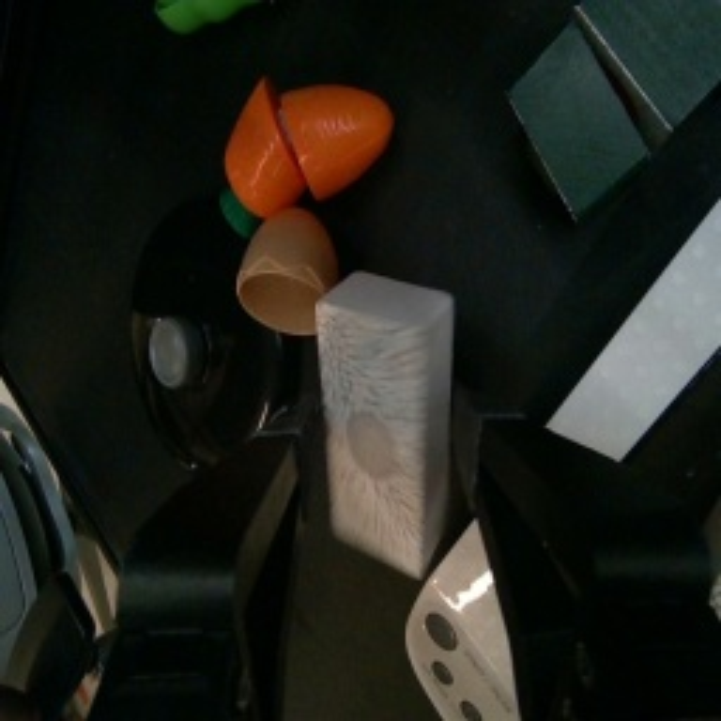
### Does the camera see the point at (705, 271) from a shorter distance than the point at (694, 192)? (Y/N)
Y.

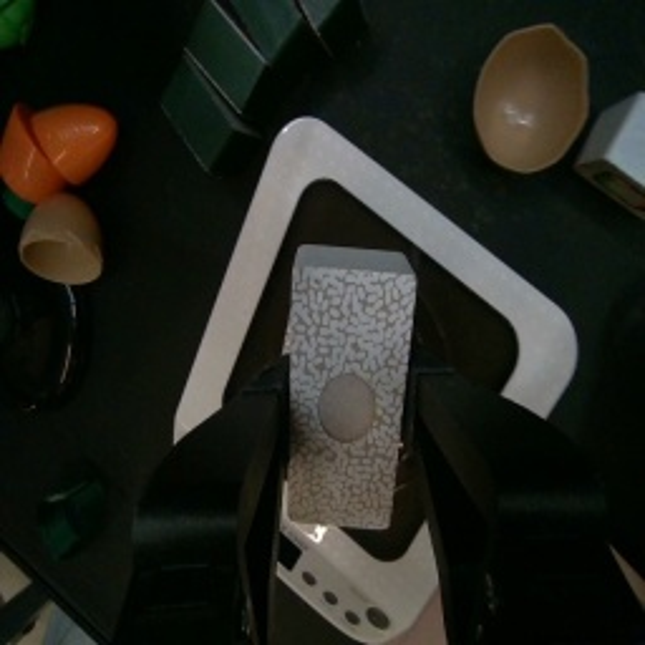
### Does the camera see the point at (296, 590) from a shorter distance than the point at (296, 79)? (Y/N)
N.

